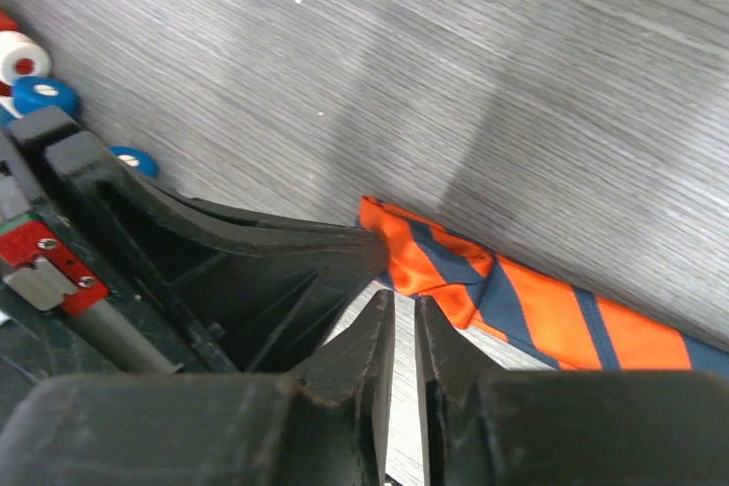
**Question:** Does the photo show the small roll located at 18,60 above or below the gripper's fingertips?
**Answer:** Above

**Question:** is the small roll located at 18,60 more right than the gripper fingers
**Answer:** No

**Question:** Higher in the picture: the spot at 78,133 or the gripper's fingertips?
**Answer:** The spot at 78,133

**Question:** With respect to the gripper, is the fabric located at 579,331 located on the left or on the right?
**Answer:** right

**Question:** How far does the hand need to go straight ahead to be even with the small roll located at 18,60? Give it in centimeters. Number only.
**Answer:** 14.8

